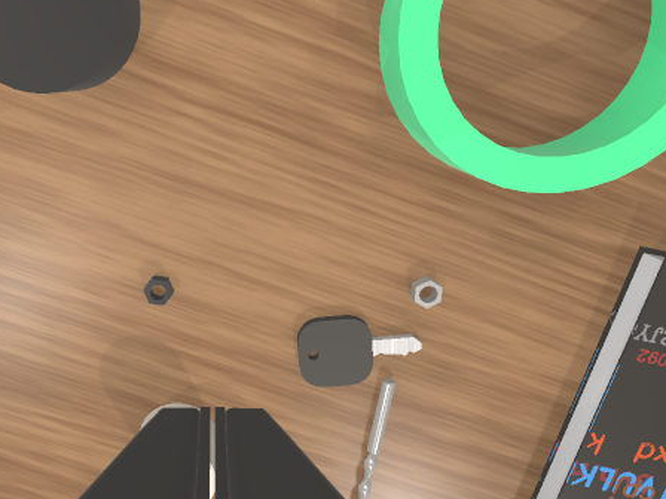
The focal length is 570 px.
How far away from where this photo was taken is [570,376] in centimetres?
24.3

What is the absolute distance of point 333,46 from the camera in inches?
7.54

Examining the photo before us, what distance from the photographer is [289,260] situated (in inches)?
8.31

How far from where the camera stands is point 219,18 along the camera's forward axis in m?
0.183

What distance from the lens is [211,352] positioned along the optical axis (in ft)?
0.712

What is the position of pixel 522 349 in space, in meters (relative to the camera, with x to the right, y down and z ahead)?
(0.070, 0.038, 0.237)

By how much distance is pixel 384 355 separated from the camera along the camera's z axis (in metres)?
0.229

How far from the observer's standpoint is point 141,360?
0.213 metres

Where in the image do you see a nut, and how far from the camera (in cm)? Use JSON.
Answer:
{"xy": [156, 297], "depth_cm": 20.4}

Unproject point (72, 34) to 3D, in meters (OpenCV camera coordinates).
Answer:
(-0.074, -0.061, 0.149)

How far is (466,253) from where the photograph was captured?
0.221 metres

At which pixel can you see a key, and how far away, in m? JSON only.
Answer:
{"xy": [344, 349], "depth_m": 0.221}
